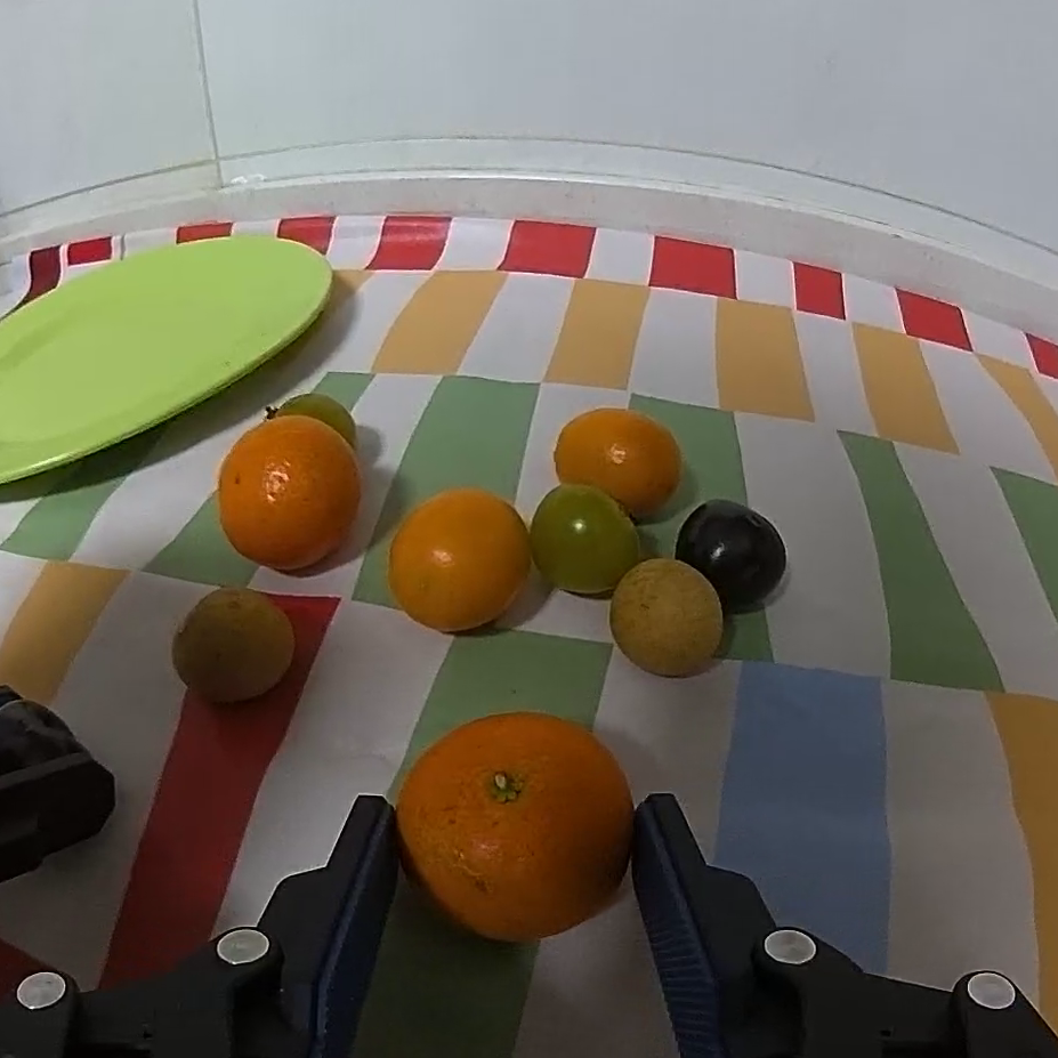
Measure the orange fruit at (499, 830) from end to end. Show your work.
Physical size ≈ 3.9 cm
Endpoints: (404, 850), (631, 803)
Apparent size = √((631 − 404)² + (850 − 803)²) = 232 px
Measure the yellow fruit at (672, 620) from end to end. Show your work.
Physical size ≈ 2.7 cm
Endpoints: (614, 591), (719, 644)
Apparent size = √((719 − 614)² + (644 − 591)²) = 118 px
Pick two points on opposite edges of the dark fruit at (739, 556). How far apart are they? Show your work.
Physical size ≈ 2.8 cm
Endpoints: (694, 511), (773, 590)
Apparent size = √((773 − 694)² + (590 − 511)²) = 112 px
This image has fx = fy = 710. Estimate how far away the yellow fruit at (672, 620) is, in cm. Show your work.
Distance = focal length × physical size / apparent size = 710 × 2.7 / 118 = 16.2 cm
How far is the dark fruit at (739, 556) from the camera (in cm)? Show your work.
Distance = focal length × physical size / apparent size = 710 × 2.8 / 112 = 17.7 cm
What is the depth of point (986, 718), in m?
0.153
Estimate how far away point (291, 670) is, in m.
0.164
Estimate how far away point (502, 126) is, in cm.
30.3
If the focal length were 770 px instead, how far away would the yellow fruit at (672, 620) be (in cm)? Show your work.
Distance = focal length × physical size / apparent size = 770 × 2.7 / 118 = 17.6 cm
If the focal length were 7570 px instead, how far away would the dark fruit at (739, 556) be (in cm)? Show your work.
Distance = focal length × physical size / apparent size = 7570 × 2.8 / 112 = 189.2 cm
